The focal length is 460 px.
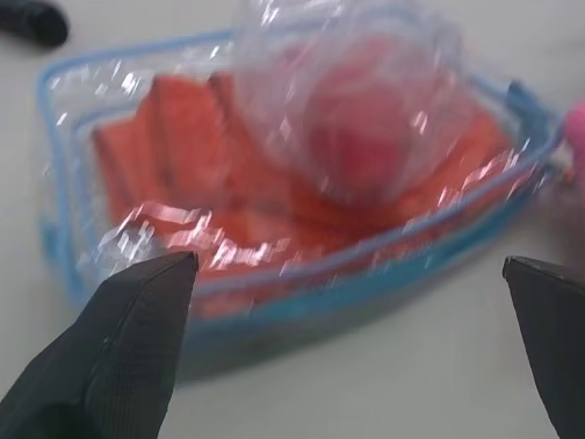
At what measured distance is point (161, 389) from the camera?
7.9 cm

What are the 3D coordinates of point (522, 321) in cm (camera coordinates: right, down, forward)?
(4.8, 2.1, 9.1)

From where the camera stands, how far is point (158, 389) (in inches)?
3.03

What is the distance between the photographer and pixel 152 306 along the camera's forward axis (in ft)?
0.25

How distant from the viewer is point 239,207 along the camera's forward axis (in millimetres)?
188

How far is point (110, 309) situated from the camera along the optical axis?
0.225 feet

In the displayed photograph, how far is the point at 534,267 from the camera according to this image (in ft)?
0.29

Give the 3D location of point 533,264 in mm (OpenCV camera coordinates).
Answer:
(50, 9, 92)

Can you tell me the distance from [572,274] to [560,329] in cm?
1.2

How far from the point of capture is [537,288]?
0.09 m

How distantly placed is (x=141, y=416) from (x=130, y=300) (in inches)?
0.71

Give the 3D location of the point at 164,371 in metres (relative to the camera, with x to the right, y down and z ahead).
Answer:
(-0.022, 0.027, 0.080)

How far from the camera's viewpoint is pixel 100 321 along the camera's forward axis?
6.7cm

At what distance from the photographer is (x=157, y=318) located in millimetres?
77

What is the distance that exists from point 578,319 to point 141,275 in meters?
0.07

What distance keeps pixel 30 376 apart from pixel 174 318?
2.9 cm
